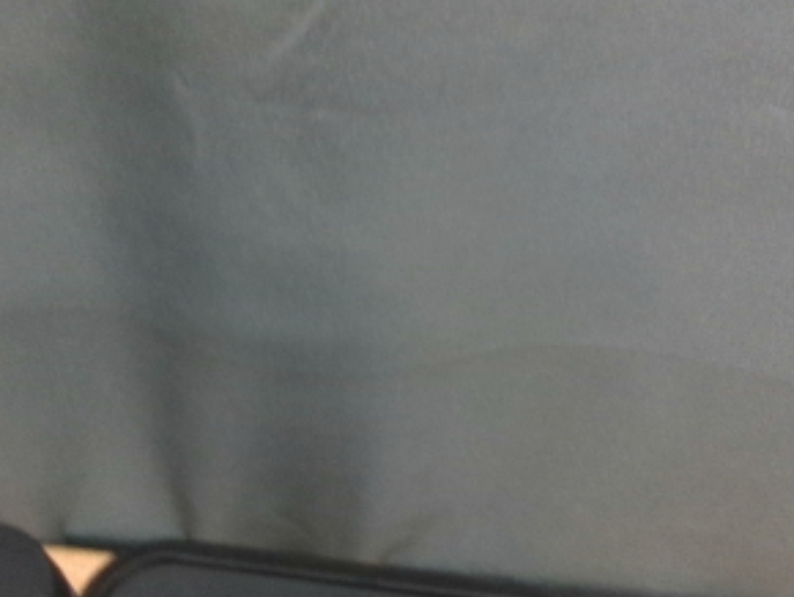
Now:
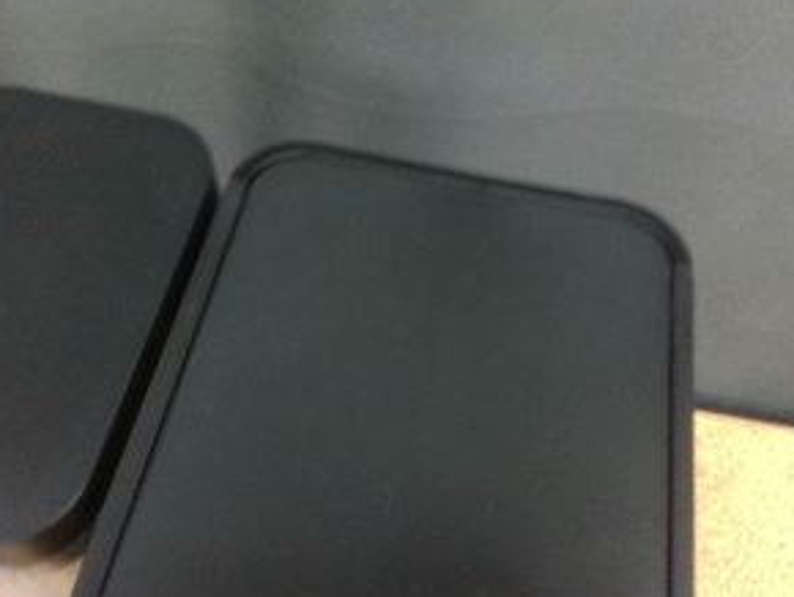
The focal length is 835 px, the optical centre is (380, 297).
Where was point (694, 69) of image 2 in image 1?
[604, 313]
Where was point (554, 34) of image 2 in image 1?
[457, 294]
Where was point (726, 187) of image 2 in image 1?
[655, 412]
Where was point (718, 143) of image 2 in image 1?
[640, 375]
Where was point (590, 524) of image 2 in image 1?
out of view
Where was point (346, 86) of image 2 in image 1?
[248, 348]
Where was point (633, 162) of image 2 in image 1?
[557, 395]
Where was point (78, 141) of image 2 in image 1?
out of view
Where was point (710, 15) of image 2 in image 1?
[613, 267]
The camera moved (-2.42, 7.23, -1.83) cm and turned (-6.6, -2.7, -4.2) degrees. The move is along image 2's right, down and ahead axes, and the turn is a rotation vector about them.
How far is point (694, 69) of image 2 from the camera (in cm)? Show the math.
Same point in image 1: (604, 313)
Lens distortion: small
With the camera's turn undone = (604, 313) rotated by (6.6, 2.7, 4.2) degrees = (649, 234)
Disparity in y = 234 − 69 = 165 px
Pixels from centre = 234 − 297 = -63 px
Depth = (focal length × move down − pixels from centre × move ahead) ÷ disparity = (835 × 7.23 − (-63) × (-1.83)) ÷ 165 = (6037.05 − 115.29) ÷ 165 = 5921.76 ÷ 165 = 35.9 cm
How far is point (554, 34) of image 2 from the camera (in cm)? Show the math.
Same point in image 1: (457, 294)
Lens distortion: small
With the camera's turn undone = (457, 294) rotated by (6.6, 2.7, 4.2) degrees = (501, 204)
Disparity in y = 204 − 34 = 170 px
Pixels from centre = 204 − 297 = -93 px
Depth = (focal length × move down − pixels from centre × move ahead) ÷ disparity = (835 × 7.23 − (-93) × (-1.83)) ÷ 170 = (6037.05 − 170.19) ÷ 170 = 5866.86 ÷ 170 = 34.5 cm
